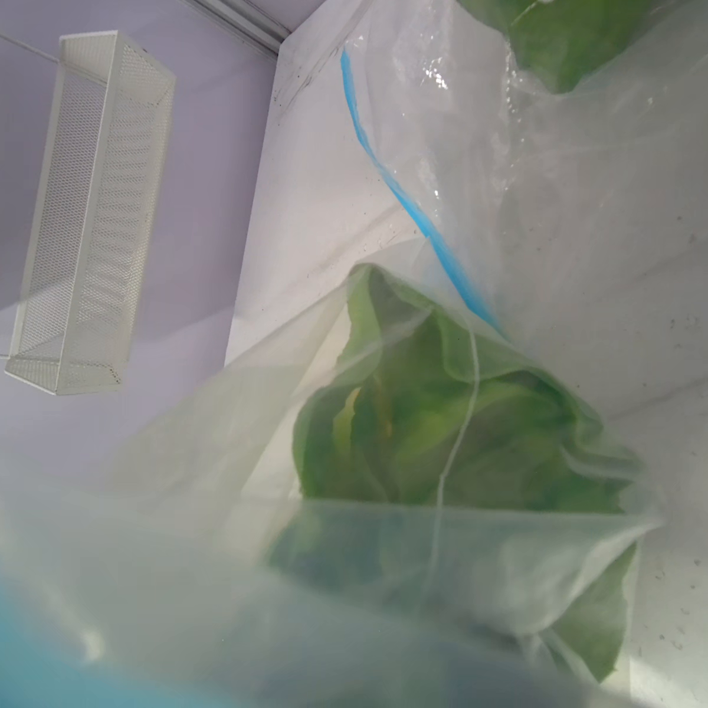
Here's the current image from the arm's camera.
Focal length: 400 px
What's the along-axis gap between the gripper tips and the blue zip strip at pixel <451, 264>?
19.9 centimeters or so.

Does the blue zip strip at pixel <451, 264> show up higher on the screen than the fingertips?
Yes.

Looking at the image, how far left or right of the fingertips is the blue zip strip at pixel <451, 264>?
Probably 4.8 centimeters to the right.

